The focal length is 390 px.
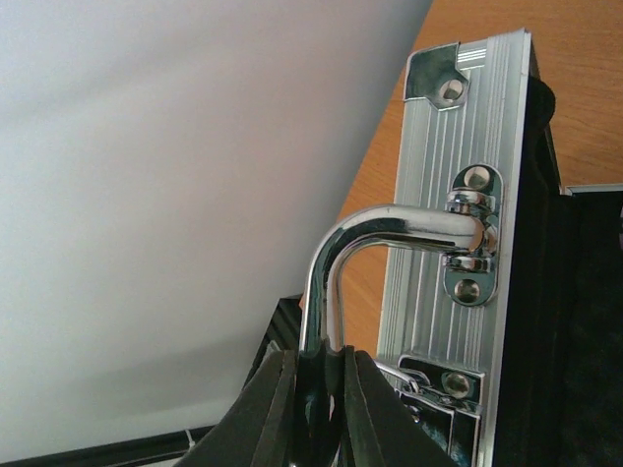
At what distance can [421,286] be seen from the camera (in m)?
0.11

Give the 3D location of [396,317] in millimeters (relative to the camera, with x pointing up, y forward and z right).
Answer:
(-24, 110, 24)

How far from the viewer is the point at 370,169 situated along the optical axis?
46.8 centimetres

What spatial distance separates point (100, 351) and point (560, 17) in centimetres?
61.0

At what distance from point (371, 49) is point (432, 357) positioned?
45.9cm

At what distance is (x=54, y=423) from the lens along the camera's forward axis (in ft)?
1.71

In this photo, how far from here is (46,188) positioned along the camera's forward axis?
0.38 meters

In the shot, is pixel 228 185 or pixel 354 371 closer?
pixel 354 371

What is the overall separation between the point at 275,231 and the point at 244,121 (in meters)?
0.16

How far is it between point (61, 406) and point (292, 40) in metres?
0.55

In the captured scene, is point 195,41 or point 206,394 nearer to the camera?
point 195,41

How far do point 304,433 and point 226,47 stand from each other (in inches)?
16.04

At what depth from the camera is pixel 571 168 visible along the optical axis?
0.945 feet

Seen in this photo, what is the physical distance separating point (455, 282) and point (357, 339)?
36.6 centimetres

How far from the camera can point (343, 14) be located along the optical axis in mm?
440

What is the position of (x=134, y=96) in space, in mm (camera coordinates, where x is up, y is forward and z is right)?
(136, 382, -177)

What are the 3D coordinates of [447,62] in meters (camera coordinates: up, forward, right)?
(0.047, 0.105, 0.037)

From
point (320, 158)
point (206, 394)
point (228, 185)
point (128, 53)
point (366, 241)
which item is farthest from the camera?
point (206, 394)

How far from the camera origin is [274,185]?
503 mm

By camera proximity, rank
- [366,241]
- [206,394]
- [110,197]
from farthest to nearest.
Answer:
[206,394]
[110,197]
[366,241]

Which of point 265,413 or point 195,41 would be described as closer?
point 265,413

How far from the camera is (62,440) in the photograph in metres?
0.54

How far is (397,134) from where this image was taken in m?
0.44
